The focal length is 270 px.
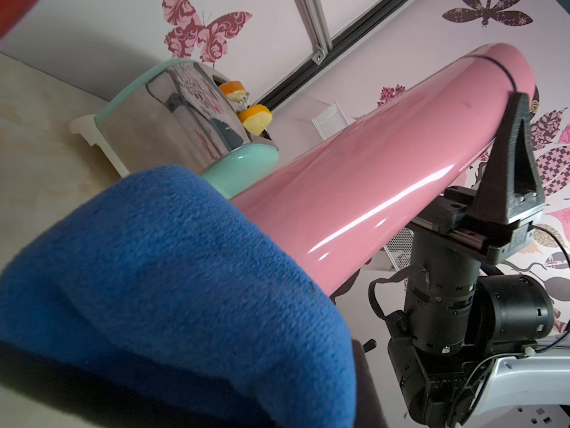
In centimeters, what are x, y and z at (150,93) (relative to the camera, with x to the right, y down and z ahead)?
(-17.5, -15.2, 38.8)

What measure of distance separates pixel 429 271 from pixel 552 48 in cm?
78.2

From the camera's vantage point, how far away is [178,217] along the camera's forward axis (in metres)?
0.074

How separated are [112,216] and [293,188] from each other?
6.0 centimetres

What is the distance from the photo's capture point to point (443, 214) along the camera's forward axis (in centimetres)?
18.0

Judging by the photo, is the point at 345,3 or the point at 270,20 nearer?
the point at 270,20

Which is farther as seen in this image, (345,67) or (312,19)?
(345,67)

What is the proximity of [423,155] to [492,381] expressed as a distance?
24.2 cm

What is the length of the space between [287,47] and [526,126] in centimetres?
65.5

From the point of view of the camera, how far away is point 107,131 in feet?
1.310

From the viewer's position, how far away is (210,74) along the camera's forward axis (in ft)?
1.362

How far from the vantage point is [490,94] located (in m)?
0.143

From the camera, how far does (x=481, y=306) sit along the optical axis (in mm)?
225

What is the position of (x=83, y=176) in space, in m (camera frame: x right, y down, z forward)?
(-0.254, -0.046, 0.390)

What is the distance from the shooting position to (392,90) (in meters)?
0.698

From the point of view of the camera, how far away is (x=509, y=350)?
23.1cm

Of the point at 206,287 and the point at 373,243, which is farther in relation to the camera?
the point at 373,243

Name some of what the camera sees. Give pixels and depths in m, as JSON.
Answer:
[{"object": "cloth", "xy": [172, 277], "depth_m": 0.069}, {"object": "thermos", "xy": [375, 176], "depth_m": 0.116}]
